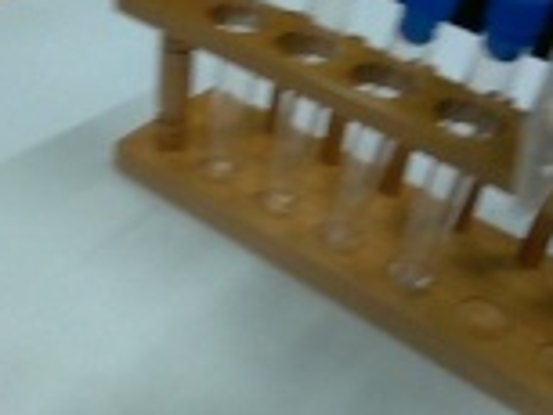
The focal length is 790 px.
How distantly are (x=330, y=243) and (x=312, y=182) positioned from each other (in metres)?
0.036

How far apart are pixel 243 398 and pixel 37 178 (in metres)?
0.138

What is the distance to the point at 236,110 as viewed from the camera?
340 mm

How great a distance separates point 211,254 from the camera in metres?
0.308

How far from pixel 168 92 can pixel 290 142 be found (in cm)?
5.4

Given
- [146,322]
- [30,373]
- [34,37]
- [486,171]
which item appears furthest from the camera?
[34,37]

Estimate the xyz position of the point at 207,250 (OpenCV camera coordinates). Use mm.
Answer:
(-28, 17, 309)

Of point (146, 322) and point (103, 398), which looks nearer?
point (103, 398)

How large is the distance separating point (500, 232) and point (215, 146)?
119 mm

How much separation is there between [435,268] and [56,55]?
0.233m

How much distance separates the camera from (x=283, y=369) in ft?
0.885

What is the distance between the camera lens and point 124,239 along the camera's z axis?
30.8cm

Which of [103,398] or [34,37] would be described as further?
[34,37]

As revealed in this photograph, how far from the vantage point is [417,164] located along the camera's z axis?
368mm

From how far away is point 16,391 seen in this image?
9.78 inches

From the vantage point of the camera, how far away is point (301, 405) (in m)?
0.260

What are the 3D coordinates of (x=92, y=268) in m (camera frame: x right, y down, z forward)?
(-0.070, 0.023, 0.294)

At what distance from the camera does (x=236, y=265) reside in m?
0.305

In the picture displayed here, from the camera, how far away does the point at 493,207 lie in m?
0.350

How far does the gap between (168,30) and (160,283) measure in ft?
0.306

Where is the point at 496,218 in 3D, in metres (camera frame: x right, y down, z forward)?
(0.094, 0.005, 0.344)

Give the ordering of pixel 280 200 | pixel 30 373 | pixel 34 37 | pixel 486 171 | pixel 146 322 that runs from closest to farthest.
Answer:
pixel 486 171 < pixel 30 373 < pixel 146 322 < pixel 280 200 < pixel 34 37

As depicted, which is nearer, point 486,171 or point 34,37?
point 486,171
